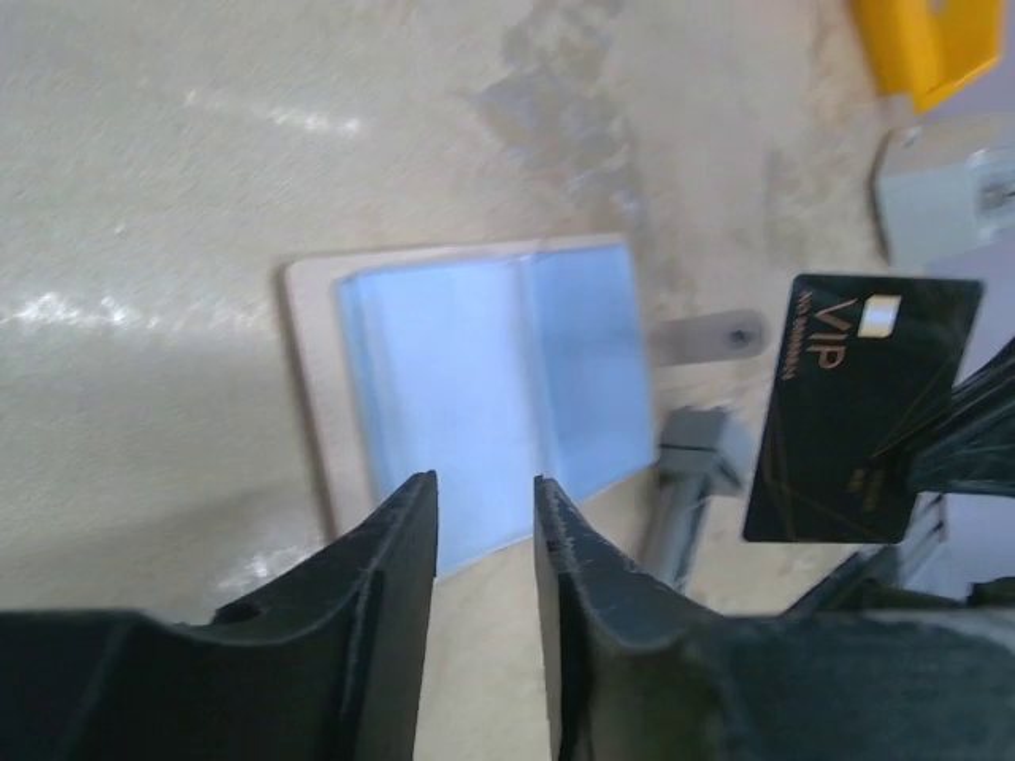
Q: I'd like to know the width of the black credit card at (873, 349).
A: Approximately 4.5 cm.
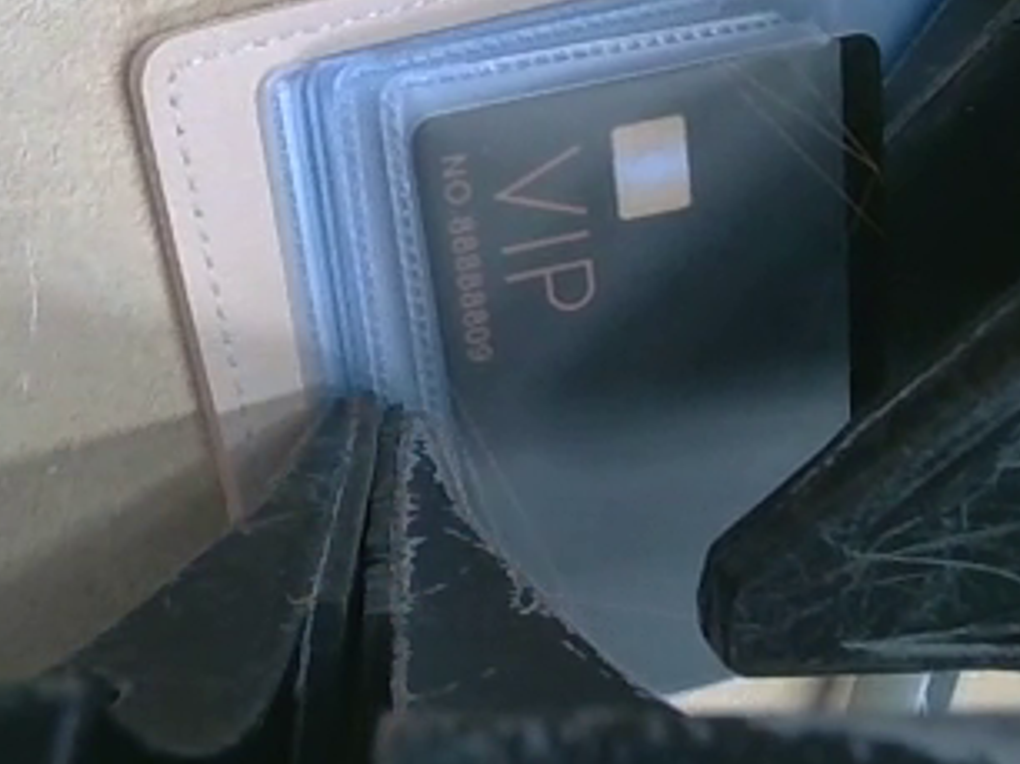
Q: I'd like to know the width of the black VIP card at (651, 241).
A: Approximately 5.2 cm.
